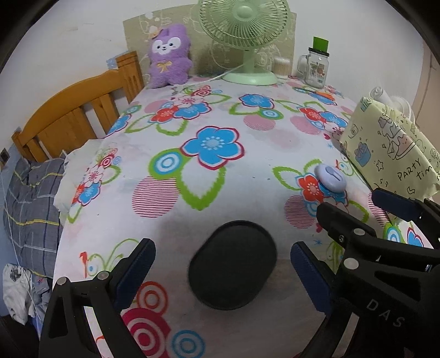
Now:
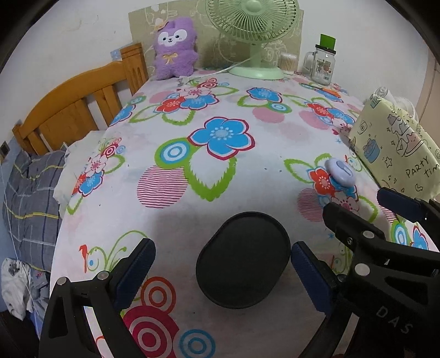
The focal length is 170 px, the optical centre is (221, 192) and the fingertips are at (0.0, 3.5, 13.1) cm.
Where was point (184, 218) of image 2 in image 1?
[176, 226]
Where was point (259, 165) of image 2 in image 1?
[248, 174]
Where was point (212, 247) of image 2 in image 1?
[203, 254]
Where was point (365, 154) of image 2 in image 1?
[356, 158]
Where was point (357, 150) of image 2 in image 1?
[349, 154]
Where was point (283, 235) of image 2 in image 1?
[271, 242]
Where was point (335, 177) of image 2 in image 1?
[324, 183]
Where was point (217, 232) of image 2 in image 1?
[208, 240]
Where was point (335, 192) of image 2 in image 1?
[324, 198]
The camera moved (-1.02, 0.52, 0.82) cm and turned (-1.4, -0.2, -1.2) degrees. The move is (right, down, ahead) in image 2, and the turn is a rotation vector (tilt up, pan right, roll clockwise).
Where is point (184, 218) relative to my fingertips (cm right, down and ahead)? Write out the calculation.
In image 1: (176, 226)
Lens distortion: small
Corrected for the turn = (176, 226) rotated by (1.4, 0.2, 1.2) degrees = (176, 221)
Shift in x = 176 - 184 = -8 px, too small to triangulate
Depth by eye: about 14.6 cm
Right of the camera = (x - centre x) * depth / focal length = (184 - 221) * 14.6 / 170 = -3.2 cm
Down from the camera = (y - centre y) * depth / focal length = (218 - 192) * 14.6 / 170 = 2.2 cm
From the fingertips = (right, down, depth) - fingertips = (-3.2, 2.2, 14.6) - (0.0, 3.5, 13.1) = (-3.2, -1.3, 1.5) cm
Between the fingers? no
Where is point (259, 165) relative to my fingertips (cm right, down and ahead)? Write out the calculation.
In image 1: (248, 174)
Lens distortion: too large to triangulate
Depth by eye: about 18.1 cm
Right of the camera = (x - centre x) * depth / focal length = (259 - 221) * 18.1 / 170 = 4.0 cm
Down from the camera = (y - centre y) * depth / focal length = (165 - 192) * 18.1 / 170 = -2.9 cm
From the fingertips = (right, down, depth) - fingertips = (4.0, -2.9, 18.1) - (0.0, 3.5, 13.1) = (4.0, -6.4, 5.0) cm
Between the fingers? no
